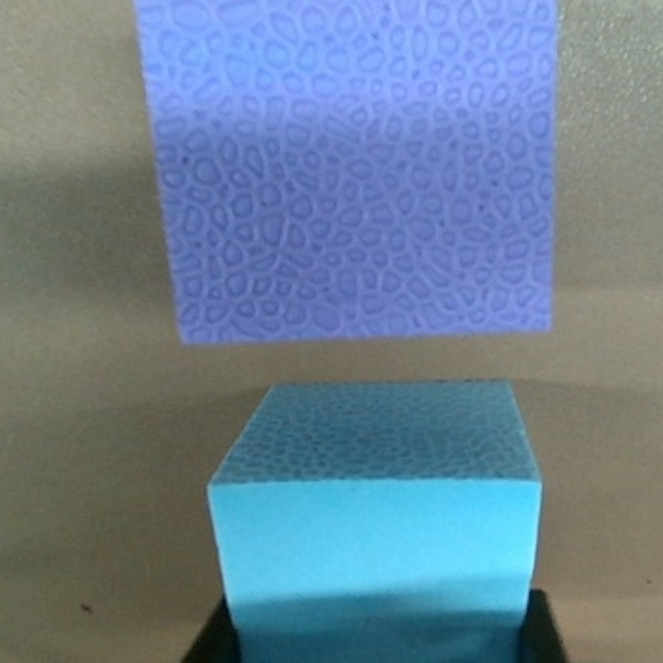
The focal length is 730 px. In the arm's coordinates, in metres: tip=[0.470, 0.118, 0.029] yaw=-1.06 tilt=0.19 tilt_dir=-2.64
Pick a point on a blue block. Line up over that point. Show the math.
Blue block: at (373, 492)
Going straight down, the gripper lands at: (385, 629)
Offset right in the image ≈ 0.000 m
Offset up in the image ≈ 0.045 m
Image right, in the arm's axes = (cos(yaw), sin(yaw)) = (cos(-1.06), sin(-1.06)) = (0.489, -0.872)
Image up, in the arm's axes = (-sin(yaw), cos(yaw)) = (0.872, 0.489)
Move = offset right × image right + offset up × image up = 0.000 × (0.489, -0.872) + 0.045 × (0.872, 0.489) = (0.039, 0.022) m
New position = tip + move = (0.470, 0.118) + (0.039, 0.022) = (0.509, 0.140) m
Length of the move = √(0.039² + 0.022²) = 0.045 m
Lined up already (within 0.02 m)? 0.045 ≥ 0.02, so no
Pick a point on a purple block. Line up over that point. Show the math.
Purple block: at (354, 125)
Going straight down, the gripper lands at: (385, 629)
Offset right in the image ≈ 0.000 m
Offset up in the image ≈ 0.107 m
Image right, in the arm's axes = (cos(yaw), sin(yaw)) = (cos(-1.06), sin(-1.06)) = (0.489, -0.872)
Image up, in the arm's axes = (-sin(yaw), cos(yaw)) = (0.872, 0.489)
Move = offset right × image right + offset up × image up = 0.000 × (0.489, -0.872) + 0.107 × (0.872, 0.489) = (0.093, 0.052) m
New position = tip + move = (0.470, 0.118) + (0.093, 0.052) = (0.563, 0.170) m
Length of the move = √(0.093² + 0.052²) = 0.107 m
Lined up already (within 0.02 m)? 0.107 ≥ 0.02, so no
